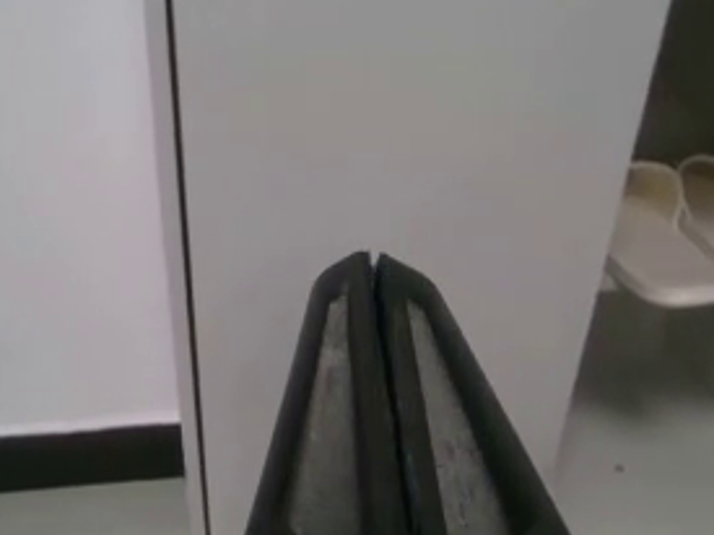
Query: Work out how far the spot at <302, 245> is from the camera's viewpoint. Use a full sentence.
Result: Relative to the camera, the spot at <302, 245> sits at a depth of 36.7 cm.
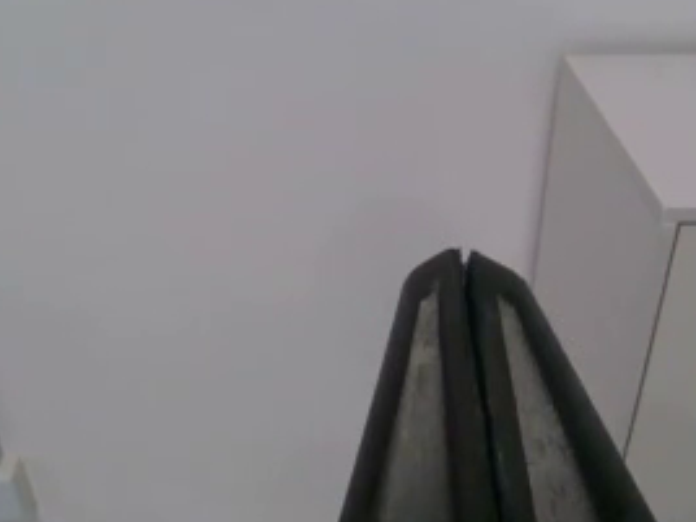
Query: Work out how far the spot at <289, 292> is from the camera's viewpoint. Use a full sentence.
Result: Relative to the camera, the spot at <289, 292> sits at a depth of 67.1 cm.
